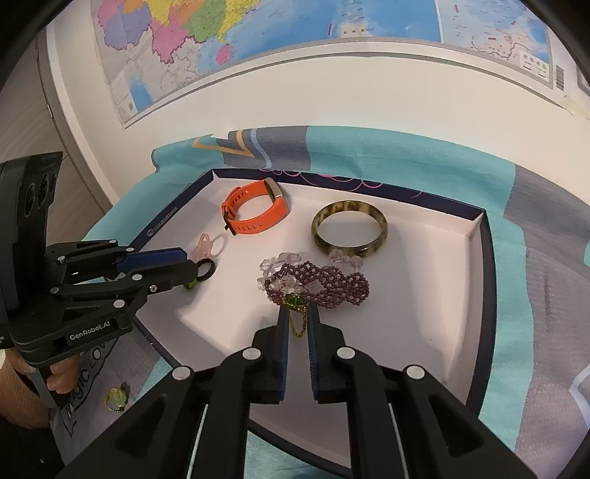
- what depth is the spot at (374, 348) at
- 0.119 m.
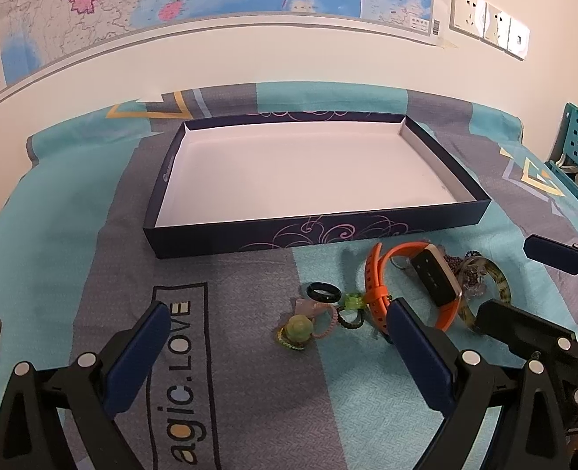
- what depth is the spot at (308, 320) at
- 0.152 m.
